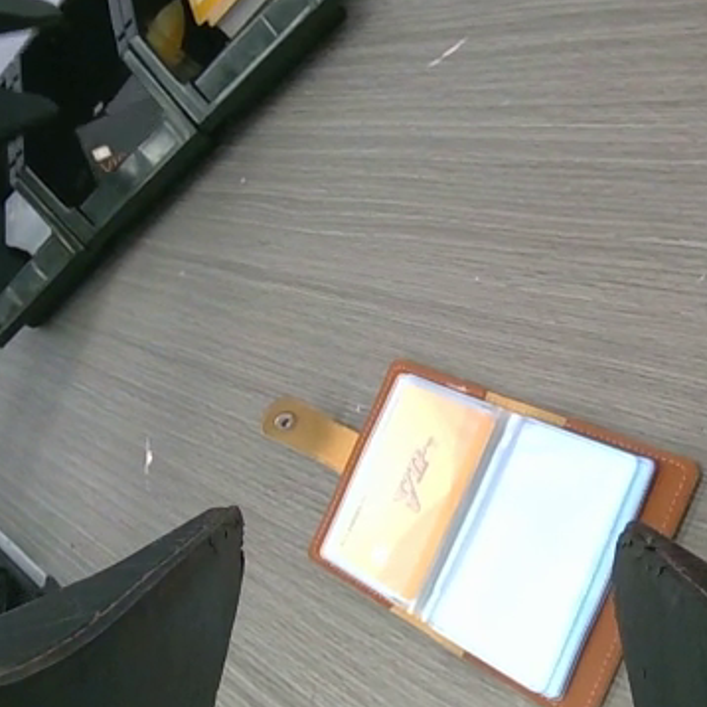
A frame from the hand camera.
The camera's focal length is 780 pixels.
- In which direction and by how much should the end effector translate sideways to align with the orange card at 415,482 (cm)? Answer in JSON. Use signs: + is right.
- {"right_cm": -0.7}
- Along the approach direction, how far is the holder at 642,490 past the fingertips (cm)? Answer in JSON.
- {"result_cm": 8.2}
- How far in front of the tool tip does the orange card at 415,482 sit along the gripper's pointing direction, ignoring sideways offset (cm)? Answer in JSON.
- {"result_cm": 12.1}
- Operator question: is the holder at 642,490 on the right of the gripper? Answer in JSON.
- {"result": true}
